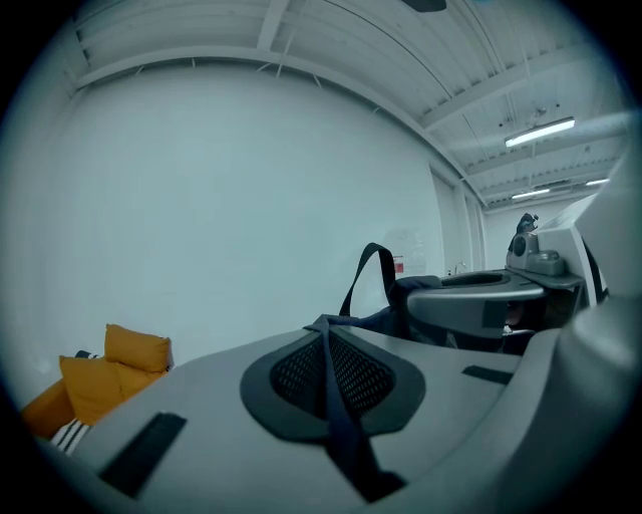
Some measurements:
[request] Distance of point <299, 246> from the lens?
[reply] approximately 0.780 m
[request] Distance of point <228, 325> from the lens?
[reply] approximately 0.595 m
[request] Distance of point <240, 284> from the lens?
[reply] approximately 0.641 m
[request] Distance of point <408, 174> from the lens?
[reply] approximately 1.325 m
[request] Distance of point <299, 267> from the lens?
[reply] approximately 0.772 m
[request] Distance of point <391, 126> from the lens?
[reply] approximately 1.339 m
